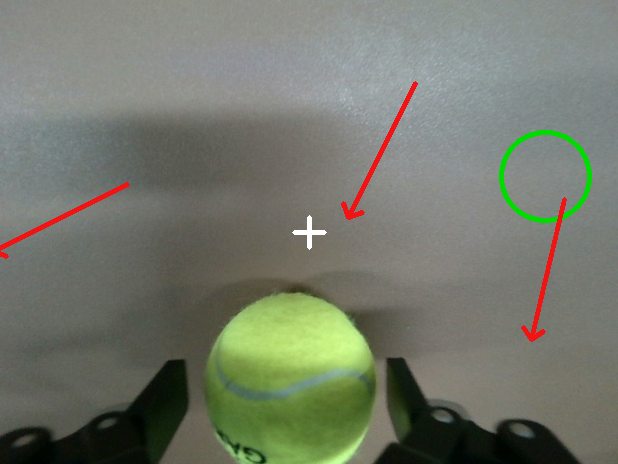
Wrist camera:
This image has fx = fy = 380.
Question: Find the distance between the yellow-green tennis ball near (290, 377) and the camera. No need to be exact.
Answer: 5 in

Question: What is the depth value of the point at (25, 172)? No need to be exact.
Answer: 6 in

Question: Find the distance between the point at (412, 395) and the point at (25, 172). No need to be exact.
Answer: 7 in

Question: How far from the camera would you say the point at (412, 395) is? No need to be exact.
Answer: 5 in

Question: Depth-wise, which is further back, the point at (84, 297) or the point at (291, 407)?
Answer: the point at (84, 297)

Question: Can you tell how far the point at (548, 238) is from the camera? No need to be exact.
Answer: 7 in

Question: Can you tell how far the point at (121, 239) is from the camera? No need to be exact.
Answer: 6 in

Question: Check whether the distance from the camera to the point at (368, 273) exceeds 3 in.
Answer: yes

